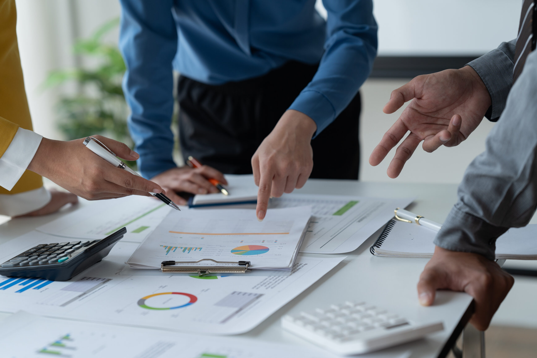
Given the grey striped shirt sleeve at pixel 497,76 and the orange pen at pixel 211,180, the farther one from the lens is the orange pen.
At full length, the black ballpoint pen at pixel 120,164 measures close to 144 millimeters.
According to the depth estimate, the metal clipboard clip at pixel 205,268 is 844 millimeters from the camera.
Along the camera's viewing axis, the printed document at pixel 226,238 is 944 millimeters out.
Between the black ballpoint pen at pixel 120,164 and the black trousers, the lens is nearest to the black ballpoint pen.
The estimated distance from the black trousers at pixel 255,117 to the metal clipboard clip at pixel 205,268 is 544 millimeters.
